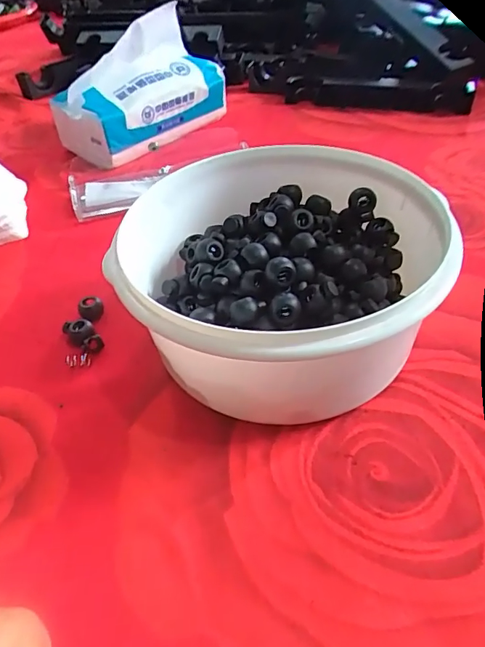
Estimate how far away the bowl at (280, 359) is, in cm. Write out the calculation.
Edge pixels: (100, 264), (463, 264)
Physical size ≈ 19.3 cm
Apparent size = 463 - 100 = 363 px
Focal length ≈ 460 px
Depth = focal length × physical size / apparent size = 460 × 19.3 / 363 = 24.5 cm
